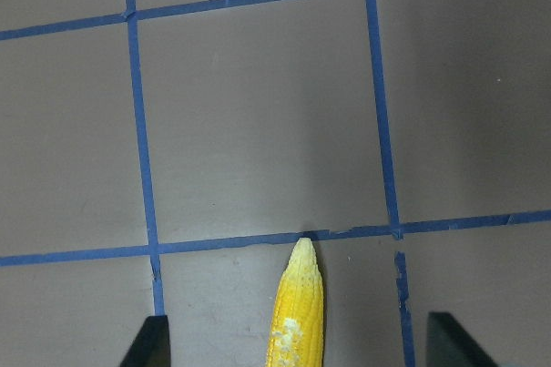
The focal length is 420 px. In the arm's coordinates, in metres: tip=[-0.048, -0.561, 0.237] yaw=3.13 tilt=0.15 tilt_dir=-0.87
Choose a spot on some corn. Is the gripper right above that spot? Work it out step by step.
Corn: at (297, 339)
Spot straight below the gripper: (301, 236)
Gap right in the picture: about -0.004 m
Gap up in the picture: about -0.086 m
Picture right, in the arm's axes = (cos(yaw), sin(yaw)) = (cos(3.13), sin(3.13)) = (-1.000, 0.012)
Picture up, in the arm's axes = (-sin(yaw), cos(yaw)) = (-0.012, -1.000)
Move = gap right * picture right + gap up * picture up = -0.004 * (-1.000, 0.012) + (-0.086) * (-0.012, -1.000) = (0.005, 0.086) m
Target = tip + move = (-0.048, -0.561) + (0.005, 0.086) = (-0.043, -0.475) m
Distance to move = sqrt(0.005^2 + 0.086^2) = 0.086 m
Lined up (within 0.02 m)? 0.086 >= 0.02, so no
